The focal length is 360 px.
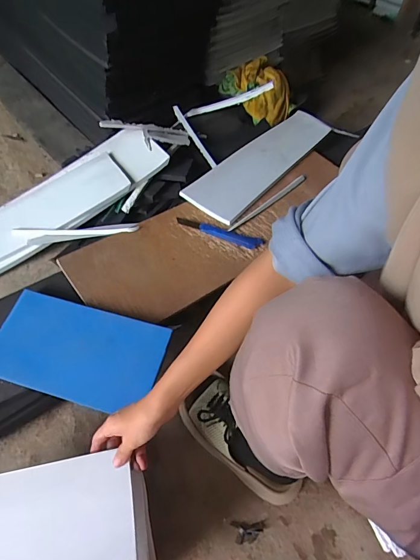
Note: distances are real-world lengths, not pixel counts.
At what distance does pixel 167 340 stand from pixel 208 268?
0.188 meters

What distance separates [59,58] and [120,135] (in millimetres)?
260

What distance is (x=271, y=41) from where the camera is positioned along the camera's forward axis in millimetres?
1134

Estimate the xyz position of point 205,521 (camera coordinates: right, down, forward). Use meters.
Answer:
(-0.007, 0.363, 0.540)

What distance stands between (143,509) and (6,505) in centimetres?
16.4

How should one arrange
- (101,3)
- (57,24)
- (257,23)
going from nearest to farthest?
(101,3), (57,24), (257,23)

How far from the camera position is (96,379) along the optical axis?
576mm

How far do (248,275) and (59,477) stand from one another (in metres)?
0.346

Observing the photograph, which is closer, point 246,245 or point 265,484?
point 265,484

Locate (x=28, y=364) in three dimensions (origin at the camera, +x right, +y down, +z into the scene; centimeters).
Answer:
(-29.5, 13.7, 58.4)

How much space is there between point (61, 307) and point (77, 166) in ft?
1.274

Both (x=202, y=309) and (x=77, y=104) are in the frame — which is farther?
(x=77, y=104)

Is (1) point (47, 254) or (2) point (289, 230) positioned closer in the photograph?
(2) point (289, 230)

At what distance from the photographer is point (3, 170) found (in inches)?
37.23

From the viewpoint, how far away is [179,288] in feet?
2.244

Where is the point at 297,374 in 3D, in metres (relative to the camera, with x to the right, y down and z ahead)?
(0.058, 0.063, 0.238)

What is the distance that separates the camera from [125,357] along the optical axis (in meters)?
0.591

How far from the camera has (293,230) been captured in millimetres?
352

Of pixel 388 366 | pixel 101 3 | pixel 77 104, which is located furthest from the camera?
pixel 77 104

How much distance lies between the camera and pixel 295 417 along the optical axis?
24.8 cm

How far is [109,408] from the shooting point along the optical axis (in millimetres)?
558

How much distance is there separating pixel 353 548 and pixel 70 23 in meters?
1.064

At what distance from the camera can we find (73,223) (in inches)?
31.16
